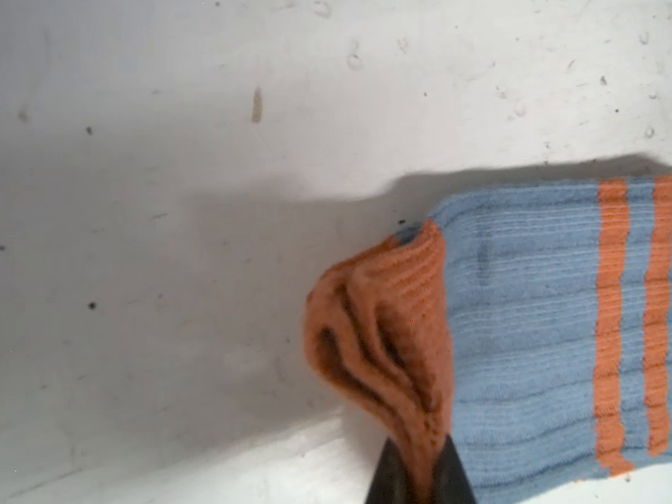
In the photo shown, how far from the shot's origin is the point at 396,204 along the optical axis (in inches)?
4.34

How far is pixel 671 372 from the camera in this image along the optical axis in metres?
0.117

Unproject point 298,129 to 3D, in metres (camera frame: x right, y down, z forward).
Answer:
(-0.009, -0.030, 0.106)

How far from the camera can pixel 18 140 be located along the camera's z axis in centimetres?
10.5

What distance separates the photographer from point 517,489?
122mm

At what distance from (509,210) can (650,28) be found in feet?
0.247

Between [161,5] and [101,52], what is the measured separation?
0.017 metres

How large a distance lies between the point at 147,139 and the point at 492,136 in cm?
9.0

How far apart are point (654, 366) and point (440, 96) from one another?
0.110 m

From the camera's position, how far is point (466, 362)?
0.364 ft

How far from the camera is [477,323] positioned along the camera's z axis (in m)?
0.109

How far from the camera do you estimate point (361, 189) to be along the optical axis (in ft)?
0.359

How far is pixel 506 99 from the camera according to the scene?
0.349ft

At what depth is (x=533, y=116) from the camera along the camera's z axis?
10.7 centimetres

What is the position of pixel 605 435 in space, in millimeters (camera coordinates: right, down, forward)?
(91, 58, 121)

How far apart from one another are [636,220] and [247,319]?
0.385ft

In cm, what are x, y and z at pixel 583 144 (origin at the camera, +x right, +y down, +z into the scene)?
(7.8, -3.1, 10.9)
